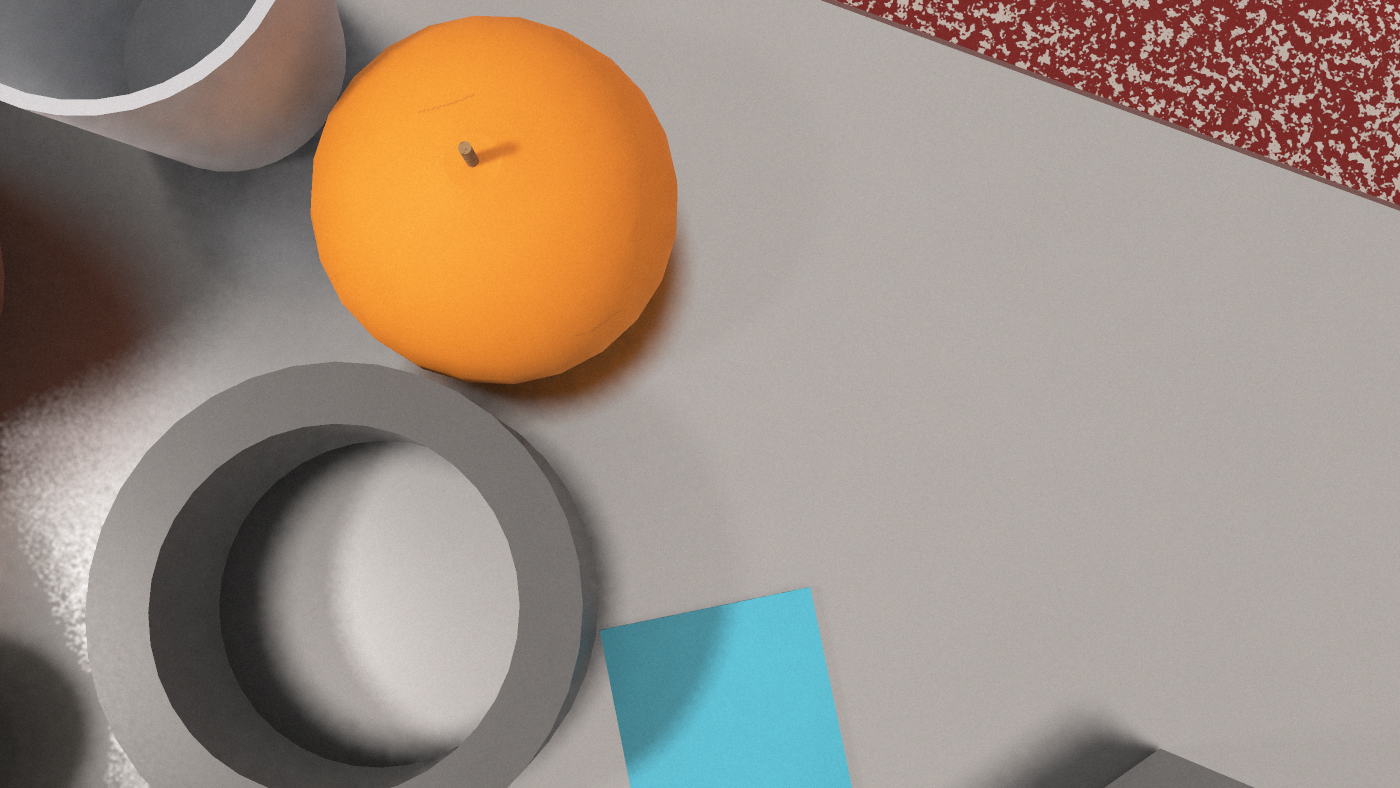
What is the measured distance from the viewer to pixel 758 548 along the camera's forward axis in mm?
376

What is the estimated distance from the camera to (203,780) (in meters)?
0.324

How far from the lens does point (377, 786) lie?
0.336 m

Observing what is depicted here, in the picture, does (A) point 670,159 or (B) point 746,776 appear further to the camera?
(B) point 746,776

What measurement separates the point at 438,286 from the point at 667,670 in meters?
0.110

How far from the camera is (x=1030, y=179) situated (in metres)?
0.385

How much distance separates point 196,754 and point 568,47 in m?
0.163

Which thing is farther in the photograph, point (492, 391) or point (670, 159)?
point (492, 391)

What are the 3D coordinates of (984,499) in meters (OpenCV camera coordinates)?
(0.067, 0.025, 0.377)

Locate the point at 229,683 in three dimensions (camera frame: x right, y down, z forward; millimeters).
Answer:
(-108, 66, 367)

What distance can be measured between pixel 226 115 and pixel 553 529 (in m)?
0.107

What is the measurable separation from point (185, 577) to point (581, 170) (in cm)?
12.7

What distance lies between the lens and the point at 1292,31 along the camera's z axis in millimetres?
1187

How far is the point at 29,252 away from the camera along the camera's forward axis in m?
0.384

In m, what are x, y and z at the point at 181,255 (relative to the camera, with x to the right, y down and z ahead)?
(-0.124, -0.033, 0.384)

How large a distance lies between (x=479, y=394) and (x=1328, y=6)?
1003 millimetres

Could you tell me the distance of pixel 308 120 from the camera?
37.3 cm

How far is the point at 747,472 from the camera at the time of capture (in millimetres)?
378

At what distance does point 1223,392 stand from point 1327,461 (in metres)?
0.029

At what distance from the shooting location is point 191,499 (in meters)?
0.332
